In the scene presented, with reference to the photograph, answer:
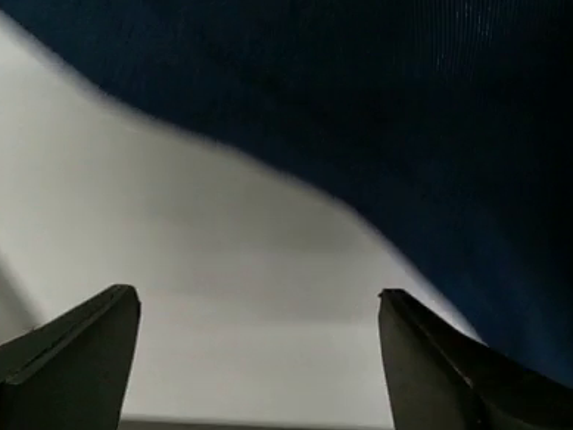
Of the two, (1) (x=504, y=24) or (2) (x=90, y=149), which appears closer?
(1) (x=504, y=24)

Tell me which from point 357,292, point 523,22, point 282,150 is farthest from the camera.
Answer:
point 357,292

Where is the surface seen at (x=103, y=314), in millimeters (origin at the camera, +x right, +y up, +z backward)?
(-40, -22, -124)

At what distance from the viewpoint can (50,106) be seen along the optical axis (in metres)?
0.17

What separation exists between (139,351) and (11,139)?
11.5 centimetres

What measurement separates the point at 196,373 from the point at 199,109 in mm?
144

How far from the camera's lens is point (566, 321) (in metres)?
0.18

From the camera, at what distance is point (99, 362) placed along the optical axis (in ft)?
0.40

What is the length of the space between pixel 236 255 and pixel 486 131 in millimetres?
95

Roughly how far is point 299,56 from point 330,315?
10.9 centimetres

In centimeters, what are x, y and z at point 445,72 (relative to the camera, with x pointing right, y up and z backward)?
(4.0, 3.5, -14.6)

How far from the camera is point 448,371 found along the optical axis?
0.09 metres

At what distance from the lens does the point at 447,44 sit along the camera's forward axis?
0.463 ft

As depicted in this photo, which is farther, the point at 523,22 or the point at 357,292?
the point at 357,292

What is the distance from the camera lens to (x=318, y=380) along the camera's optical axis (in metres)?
0.25

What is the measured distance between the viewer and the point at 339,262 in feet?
0.66

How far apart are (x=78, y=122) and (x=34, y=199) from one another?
1.66 inches

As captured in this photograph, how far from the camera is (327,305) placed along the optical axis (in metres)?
0.22

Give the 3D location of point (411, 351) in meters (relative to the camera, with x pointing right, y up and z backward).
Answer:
(0.025, -0.027, -0.115)

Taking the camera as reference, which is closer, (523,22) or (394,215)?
(523,22)

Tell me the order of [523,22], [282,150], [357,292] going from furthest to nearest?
[357,292] > [282,150] > [523,22]

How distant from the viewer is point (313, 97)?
0.16m
